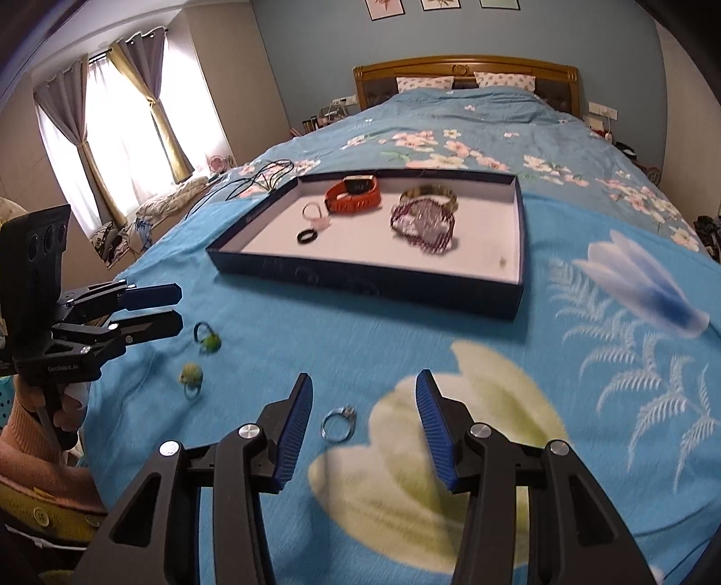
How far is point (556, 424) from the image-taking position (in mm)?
107

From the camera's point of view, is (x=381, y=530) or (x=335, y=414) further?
(x=335, y=414)

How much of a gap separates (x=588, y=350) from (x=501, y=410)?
2.93 inches

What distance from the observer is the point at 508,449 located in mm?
65

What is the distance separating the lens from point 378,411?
140 millimetres

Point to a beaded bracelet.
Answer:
[424,221]

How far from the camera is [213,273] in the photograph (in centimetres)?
28.3

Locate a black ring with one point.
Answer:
[307, 236]

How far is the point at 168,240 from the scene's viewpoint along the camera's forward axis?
16.56 inches

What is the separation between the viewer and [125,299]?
16.8cm

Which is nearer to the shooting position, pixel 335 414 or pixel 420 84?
pixel 335 414

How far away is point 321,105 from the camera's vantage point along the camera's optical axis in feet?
6.983

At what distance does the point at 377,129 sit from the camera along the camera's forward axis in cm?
81.1

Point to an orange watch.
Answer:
[354, 196]

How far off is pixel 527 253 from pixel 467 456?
0.190 meters

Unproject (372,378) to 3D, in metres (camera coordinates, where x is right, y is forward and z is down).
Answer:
(0.006, 0.156, 0.038)

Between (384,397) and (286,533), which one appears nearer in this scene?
(286,533)

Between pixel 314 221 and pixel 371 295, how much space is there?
133 mm

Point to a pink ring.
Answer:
(316, 214)

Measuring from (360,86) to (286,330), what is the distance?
98.22 inches

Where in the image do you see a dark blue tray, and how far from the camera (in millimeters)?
(370, 275), 183 millimeters

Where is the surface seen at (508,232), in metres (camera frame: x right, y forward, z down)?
(0.135, 0.221, -0.073)
